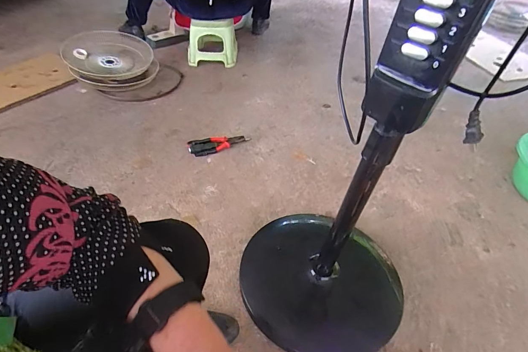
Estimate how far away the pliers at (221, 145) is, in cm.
123.6
